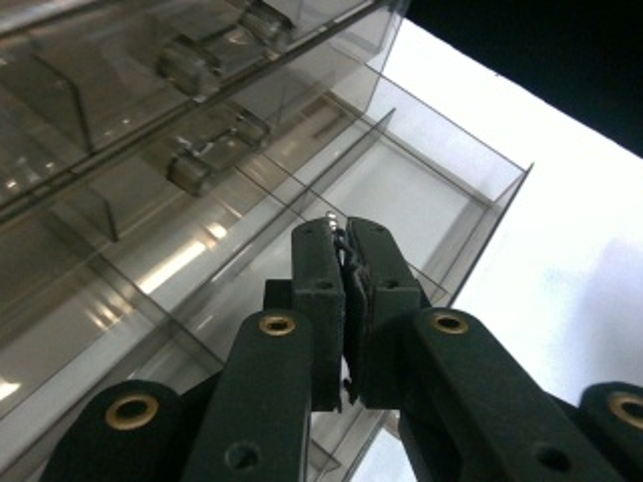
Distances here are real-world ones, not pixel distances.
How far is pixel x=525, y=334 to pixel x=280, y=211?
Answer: 11.1 cm
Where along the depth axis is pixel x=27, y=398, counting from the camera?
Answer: 12.2 cm
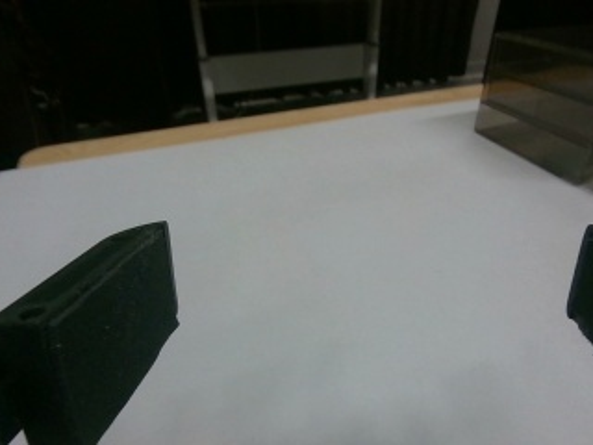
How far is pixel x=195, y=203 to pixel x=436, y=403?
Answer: 23.8 cm
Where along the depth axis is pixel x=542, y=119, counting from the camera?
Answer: 34.8 cm
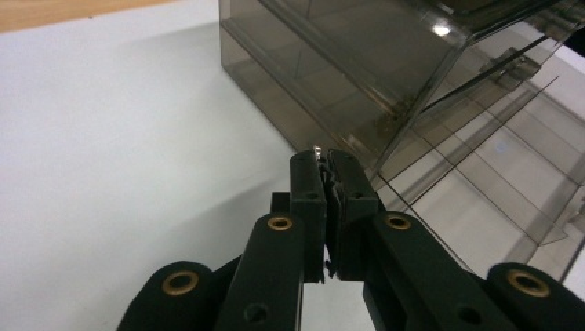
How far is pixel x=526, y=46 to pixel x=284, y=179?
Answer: 13.9 cm
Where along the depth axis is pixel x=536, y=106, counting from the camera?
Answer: 24.6 cm
